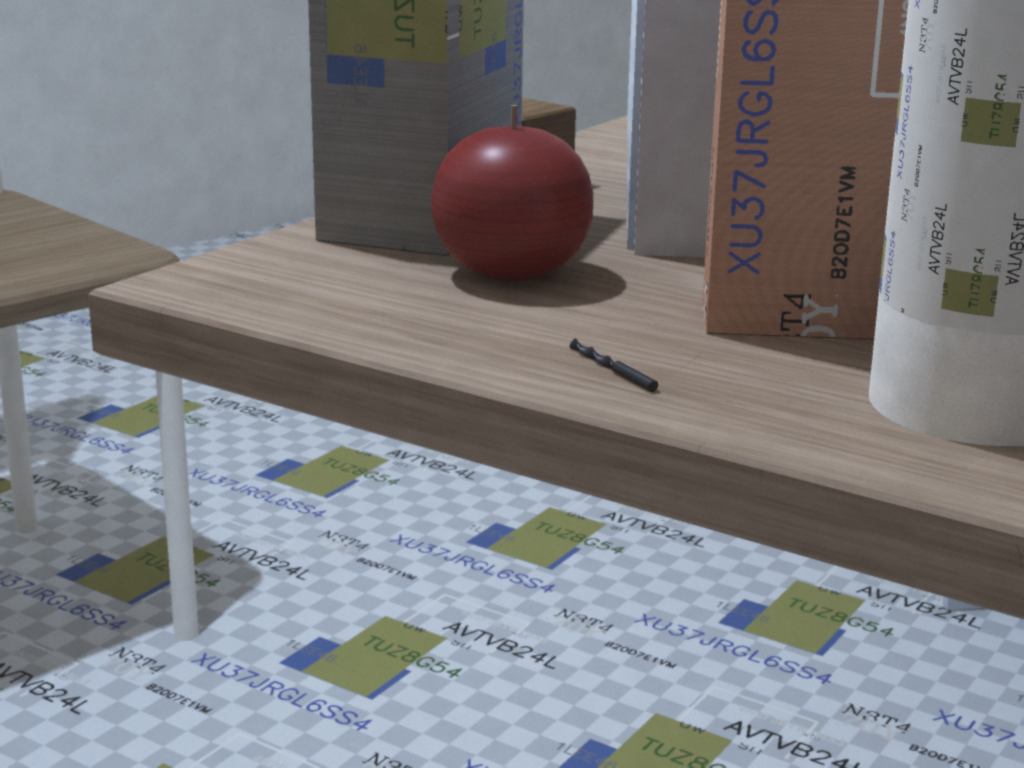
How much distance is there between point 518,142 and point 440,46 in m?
0.065

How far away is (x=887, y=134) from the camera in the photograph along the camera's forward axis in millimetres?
610

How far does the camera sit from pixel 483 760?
5.396ft

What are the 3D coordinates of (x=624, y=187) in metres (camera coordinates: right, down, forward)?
(0.061, -0.107, 0.868)

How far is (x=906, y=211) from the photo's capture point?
537 mm

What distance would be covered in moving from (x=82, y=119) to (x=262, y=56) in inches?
17.45

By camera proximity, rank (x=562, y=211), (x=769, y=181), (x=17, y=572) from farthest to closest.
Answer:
(x=17, y=572)
(x=562, y=211)
(x=769, y=181)

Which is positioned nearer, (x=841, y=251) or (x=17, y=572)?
(x=841, y=251)

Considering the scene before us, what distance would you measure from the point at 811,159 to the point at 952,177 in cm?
10.3

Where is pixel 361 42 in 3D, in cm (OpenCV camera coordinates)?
(-6.8, -15.4, 71.9)

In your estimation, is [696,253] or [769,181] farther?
[696,253]

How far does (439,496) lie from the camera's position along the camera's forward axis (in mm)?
2238

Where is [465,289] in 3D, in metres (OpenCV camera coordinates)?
(-0.020, -0.041, 0.695)

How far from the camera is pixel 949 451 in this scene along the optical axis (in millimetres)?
536

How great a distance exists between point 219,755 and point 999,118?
1.316 meters

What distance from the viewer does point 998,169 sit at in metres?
0.509

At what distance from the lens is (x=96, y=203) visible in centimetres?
321.4

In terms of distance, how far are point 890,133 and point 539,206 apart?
0.148 meters

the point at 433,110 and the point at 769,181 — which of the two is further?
the point at 433,110

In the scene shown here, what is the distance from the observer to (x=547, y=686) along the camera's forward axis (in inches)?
70.03

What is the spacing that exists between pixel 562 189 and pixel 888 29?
0.498ft

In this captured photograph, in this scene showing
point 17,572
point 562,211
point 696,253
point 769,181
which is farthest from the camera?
point 17,572

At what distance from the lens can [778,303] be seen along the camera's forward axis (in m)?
0.637
